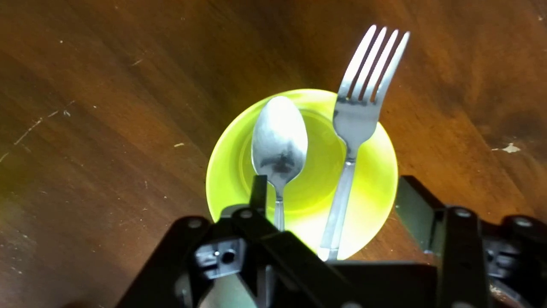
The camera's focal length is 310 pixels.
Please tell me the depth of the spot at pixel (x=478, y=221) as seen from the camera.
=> 11.5 centimeters
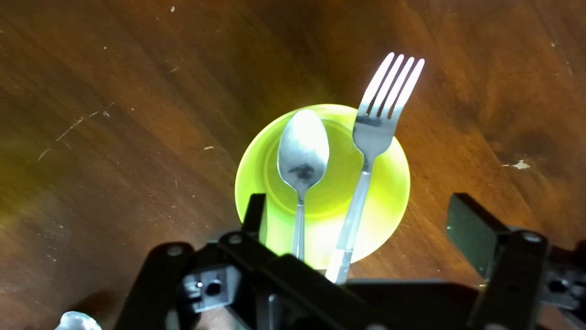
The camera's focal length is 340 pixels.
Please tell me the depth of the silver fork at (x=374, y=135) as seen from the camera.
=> 21.6 centimeters
